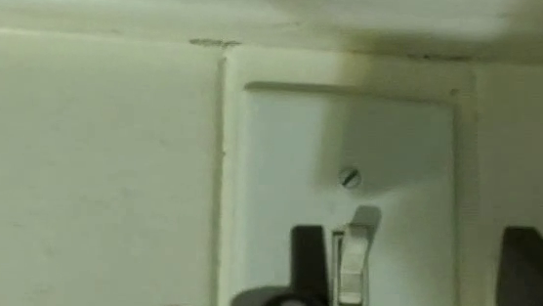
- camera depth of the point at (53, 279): 20.8 cm
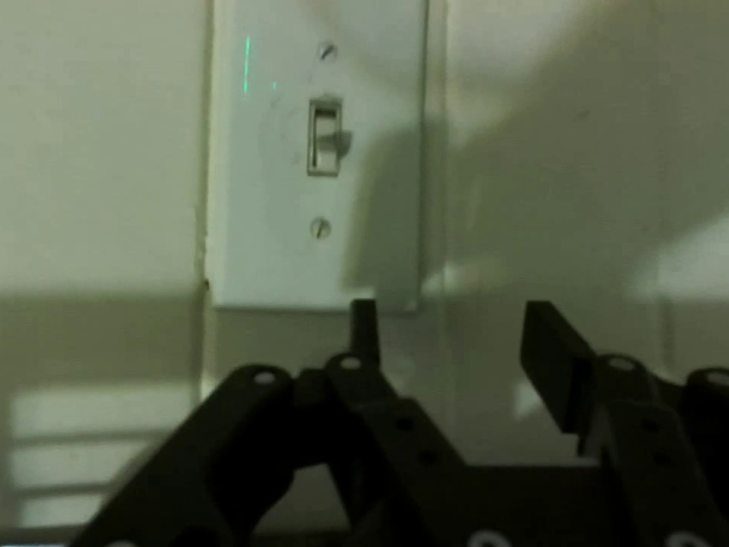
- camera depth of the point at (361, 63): 19.5 cm
